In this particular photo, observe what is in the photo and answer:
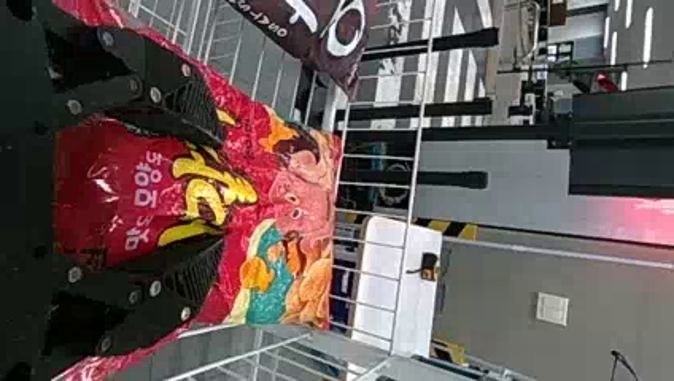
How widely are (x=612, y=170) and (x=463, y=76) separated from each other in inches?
158.03

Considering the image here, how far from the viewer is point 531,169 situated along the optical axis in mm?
1686

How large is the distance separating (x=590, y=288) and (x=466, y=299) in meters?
0.549

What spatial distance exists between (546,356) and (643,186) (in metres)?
0.958

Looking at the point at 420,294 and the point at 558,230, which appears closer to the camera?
the point at 420,294

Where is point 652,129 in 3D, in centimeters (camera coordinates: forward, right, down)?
(94.8, 86.0, -16.6)

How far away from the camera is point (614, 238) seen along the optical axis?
1.528 m

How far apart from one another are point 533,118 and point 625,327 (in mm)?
7644

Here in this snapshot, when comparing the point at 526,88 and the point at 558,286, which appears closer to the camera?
the point at 558,286

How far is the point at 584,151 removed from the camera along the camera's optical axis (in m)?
1.041

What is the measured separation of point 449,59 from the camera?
4.036 m

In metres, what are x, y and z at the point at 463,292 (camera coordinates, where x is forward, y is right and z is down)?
(1.809, 0.637, 0.547)

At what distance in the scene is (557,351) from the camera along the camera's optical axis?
5.064ft

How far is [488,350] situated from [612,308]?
56.7 cm

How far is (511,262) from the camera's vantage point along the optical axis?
5.646 ft

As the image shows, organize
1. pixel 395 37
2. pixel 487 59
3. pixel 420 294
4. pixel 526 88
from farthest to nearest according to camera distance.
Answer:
pixel 526 88 → pixel 487 59 → pixel 395 37 → pixel 420 294

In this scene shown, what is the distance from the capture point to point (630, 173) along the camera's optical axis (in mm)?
1011

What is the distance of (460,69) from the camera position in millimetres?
4482

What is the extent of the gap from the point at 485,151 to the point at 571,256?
64.0cm

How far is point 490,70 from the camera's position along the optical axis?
6023mm

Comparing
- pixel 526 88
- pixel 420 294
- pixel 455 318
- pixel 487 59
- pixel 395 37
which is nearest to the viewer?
pixel 420 294

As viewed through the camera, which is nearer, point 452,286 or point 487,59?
point 452,286

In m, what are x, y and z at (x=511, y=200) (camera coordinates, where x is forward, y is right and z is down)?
(1.726, 0.847, 0.059)
